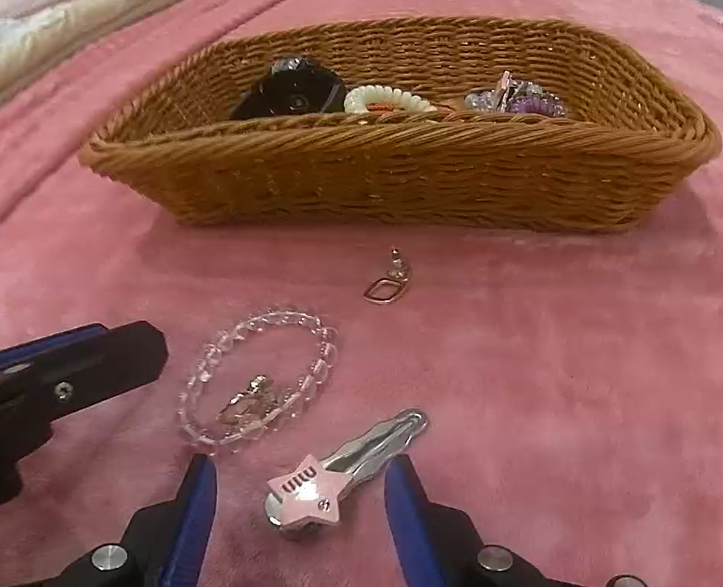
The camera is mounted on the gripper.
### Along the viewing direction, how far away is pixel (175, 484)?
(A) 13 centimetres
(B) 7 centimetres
A

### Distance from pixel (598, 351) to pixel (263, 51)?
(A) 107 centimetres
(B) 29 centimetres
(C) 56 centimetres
B

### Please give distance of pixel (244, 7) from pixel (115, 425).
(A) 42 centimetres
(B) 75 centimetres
B

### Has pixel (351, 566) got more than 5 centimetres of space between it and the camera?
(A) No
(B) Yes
B

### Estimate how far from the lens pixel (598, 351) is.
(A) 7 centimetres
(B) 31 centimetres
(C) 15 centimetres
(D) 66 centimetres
C

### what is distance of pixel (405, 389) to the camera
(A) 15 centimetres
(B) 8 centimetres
A

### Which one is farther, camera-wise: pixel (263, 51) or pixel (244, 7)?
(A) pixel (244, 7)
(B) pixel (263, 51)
A

